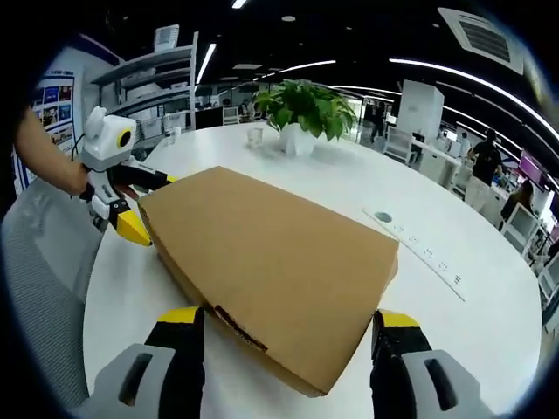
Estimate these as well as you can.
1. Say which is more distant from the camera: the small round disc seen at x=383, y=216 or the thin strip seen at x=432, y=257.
The small round disc.
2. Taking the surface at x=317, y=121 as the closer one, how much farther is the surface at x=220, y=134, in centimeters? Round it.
51 cm.
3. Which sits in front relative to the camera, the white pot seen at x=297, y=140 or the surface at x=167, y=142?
The white pot seen at x=297, y=140.
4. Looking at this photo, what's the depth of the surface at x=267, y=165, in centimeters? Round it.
57 cm.
